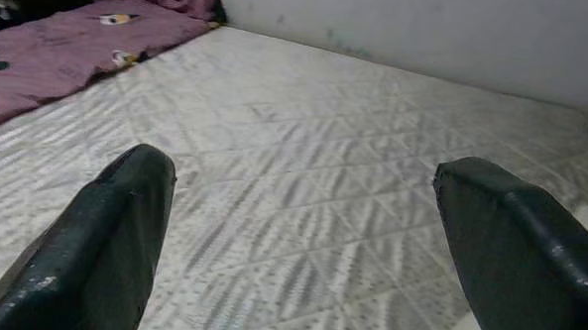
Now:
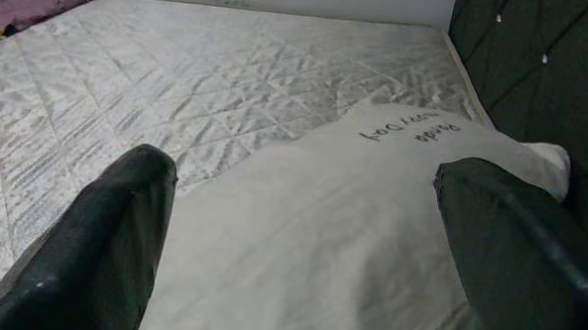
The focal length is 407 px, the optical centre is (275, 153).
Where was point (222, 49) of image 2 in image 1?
[359, 108]
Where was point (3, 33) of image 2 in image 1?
[137, 59]
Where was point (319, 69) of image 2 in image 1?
[470, 149]
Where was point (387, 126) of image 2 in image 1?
out of view
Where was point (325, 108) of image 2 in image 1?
hidden
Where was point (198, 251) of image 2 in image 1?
out of view
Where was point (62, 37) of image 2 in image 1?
[193, 71]
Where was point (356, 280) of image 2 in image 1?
out of view
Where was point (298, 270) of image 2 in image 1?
out of view
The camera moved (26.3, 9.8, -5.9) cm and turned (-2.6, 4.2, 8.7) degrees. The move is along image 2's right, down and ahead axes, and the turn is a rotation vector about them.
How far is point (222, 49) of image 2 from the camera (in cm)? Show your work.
Same point in image 1: (359, 108)
Lens distortion: small
Corrected for the turn = (359, 108) rotated by (2.6, -4.2, -8.7) degrees = (320, 80)
Shift in x = 320 - 222 = 98 px
Pixels from centre = 320 - 275 = 45 px
Depth = (focal length * move right - pixels from centre * move ahead) / shift = (407 * 26.3 - 45 * (-5.9)) / 98 = (10704.1 - (-265.5)) / 98 = 10969.6 / 98 = 111.9 cm
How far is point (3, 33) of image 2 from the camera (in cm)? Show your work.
Same point in image 1: (137, 59)
Lens distortion: small
Corrected for the turn = (137, 59) rotated by (2.6, -4.2, -8.7) degrees = (86, 62)
Shift in x = 86 - 3 = 83 px
Pixels from centre = 86 - 275 = -189 px
Depth = (focal length * move right - pixels from centre * move ahead) / shift = (407 * 26.3 - (-189) * (-5.9)) / 83 = (10704.1 - 1115.1) / 83 = 9589 / 83 = 115.5 cm
